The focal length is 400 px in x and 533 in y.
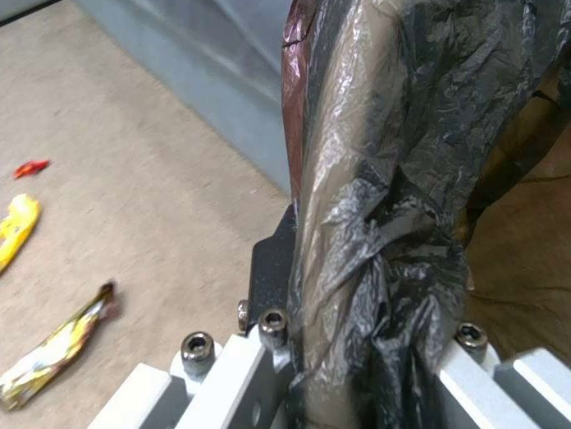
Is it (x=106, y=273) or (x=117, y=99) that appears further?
(x=117, y=99)

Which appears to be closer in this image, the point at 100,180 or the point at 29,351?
the point at 29,351

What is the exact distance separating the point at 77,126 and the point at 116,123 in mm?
97

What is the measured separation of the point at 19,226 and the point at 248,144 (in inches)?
17.49

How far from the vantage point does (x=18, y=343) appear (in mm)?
614

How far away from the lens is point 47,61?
1148 millimetres

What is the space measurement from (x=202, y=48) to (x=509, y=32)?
0.679 meters

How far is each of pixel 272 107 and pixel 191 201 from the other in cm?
24.5

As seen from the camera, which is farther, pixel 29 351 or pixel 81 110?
pixel 81 110

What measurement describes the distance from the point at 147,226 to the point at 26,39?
86.6cm

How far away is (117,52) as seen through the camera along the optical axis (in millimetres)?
1153

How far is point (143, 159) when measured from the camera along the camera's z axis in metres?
0.869

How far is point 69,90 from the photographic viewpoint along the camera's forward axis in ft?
3.442

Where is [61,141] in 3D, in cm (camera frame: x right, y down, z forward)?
(-52.3, -12.7, 92.2)

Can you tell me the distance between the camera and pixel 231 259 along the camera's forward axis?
707 mm

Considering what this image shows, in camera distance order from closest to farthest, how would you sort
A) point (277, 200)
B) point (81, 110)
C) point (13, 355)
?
point (13, 355) → point (277, 200) → point (81, 110)

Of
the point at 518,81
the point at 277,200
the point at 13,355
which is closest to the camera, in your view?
the point at 518,81

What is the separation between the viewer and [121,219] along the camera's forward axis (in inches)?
30.28

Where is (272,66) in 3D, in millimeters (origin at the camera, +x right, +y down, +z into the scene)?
(-19, -161, 577)

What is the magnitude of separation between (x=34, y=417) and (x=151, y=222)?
306 millimetres

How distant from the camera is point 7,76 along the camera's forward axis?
1.118 m

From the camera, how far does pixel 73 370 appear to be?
1.942 ft

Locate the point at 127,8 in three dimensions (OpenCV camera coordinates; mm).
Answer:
(-392, -383, 975)
